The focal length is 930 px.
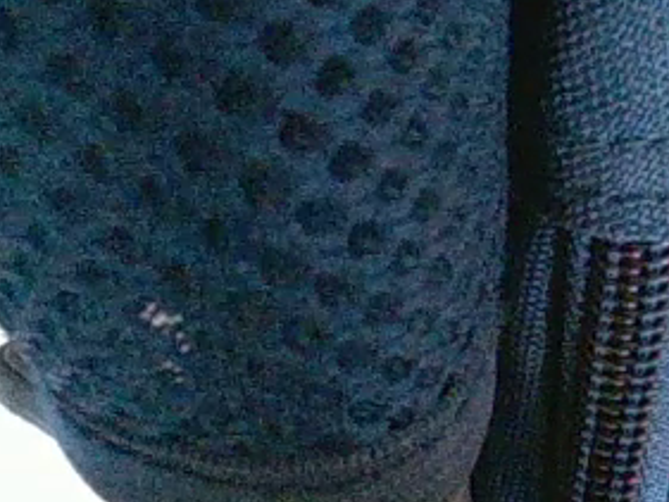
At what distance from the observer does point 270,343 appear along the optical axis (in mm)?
61

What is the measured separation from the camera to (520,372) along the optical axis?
88mm

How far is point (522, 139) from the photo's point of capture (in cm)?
7.8

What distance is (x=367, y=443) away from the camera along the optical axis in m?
0.07

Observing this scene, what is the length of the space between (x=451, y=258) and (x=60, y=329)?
1.06 inches

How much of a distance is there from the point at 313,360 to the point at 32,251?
19 mm

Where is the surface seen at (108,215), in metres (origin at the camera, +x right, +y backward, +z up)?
(-0.014, -0.058, 0.002)

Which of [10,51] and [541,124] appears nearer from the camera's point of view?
[10,51]

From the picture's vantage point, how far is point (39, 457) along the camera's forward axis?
0.13 meters

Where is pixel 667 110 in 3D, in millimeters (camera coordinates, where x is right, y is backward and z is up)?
(27, -74, 12)

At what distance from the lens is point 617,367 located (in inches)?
3.26

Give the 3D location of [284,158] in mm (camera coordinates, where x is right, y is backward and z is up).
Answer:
(-3, -56, 6)

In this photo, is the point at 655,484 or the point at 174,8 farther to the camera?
the point at 655,484

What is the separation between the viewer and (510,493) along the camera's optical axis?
93 mm

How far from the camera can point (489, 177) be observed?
0.07 metres

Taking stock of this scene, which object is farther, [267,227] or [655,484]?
[655,484]

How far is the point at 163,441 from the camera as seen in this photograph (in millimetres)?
66

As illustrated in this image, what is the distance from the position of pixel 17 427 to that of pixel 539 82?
0.288ft
